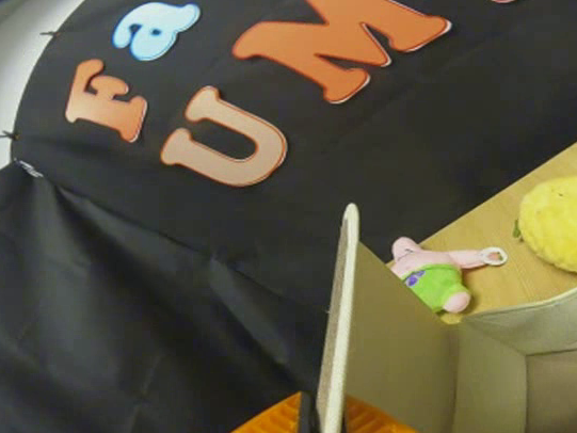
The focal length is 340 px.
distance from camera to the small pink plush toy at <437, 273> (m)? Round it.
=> 0.47
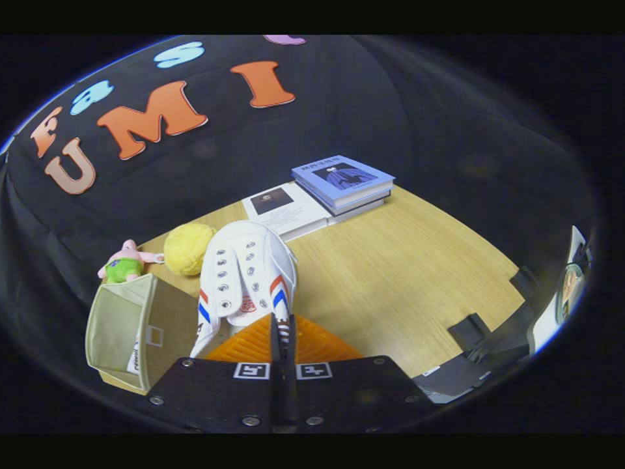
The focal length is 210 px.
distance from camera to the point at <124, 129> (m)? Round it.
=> 0.35
